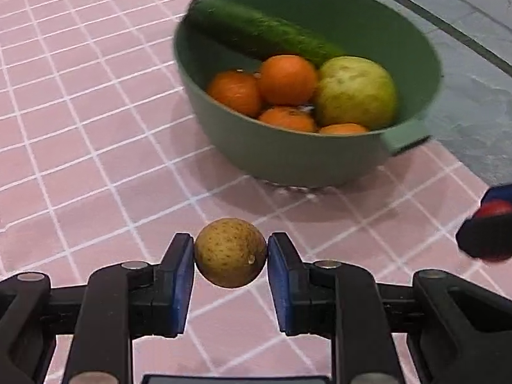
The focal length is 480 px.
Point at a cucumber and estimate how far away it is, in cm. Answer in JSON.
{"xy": [259, 34], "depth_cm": 36.0}
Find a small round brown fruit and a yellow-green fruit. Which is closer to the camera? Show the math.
Small round brown fruit: pixel (230, 252), depth ≈ 13.7 cm
Yellow-green fruit: pixel (355, 93), depth ≈ 34.3 cm
Depths: 13.7 < 34.3
Closer: small round brown fruit
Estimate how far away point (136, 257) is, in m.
0.297
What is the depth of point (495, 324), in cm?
7.6
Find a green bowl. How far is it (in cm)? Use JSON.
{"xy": [416, 50], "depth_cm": 36.1}
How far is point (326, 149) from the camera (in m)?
0.281
